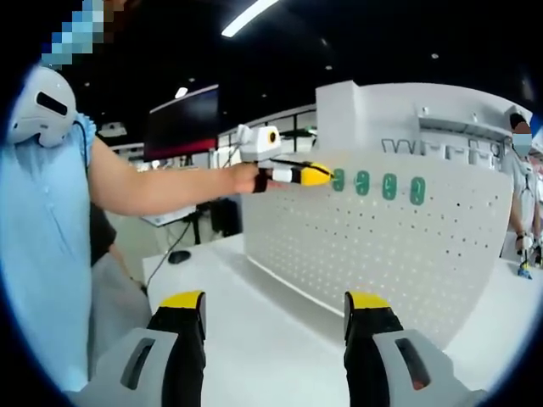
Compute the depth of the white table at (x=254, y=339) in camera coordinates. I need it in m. About 0.306 m from the camera.
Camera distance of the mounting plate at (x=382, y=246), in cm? Roughly 28.1 cm from the viewpoint.
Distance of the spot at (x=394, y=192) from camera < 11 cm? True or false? false
